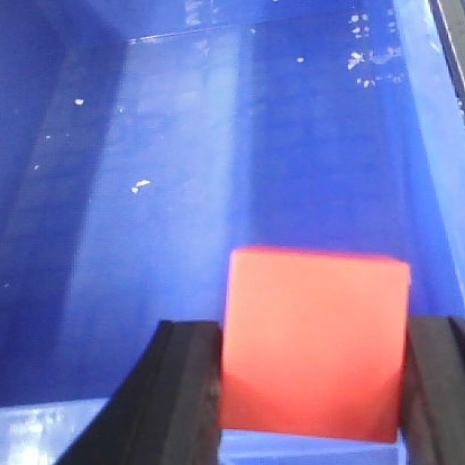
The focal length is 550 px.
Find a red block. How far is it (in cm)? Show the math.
Pixel: (316, 343)
Endpoints: (306, 435), (321, 251)
Apparent size = sqrt((321 - 306)^2 + (435 - 251)^2) = 185 px
True size ≈ 3.5 cm
Distance = focal length * true size / apparent size = 550 * 3.5 / 185 = 10.4 cm
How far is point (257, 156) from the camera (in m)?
0.472
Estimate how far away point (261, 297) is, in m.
0.107
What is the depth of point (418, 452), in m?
0.089
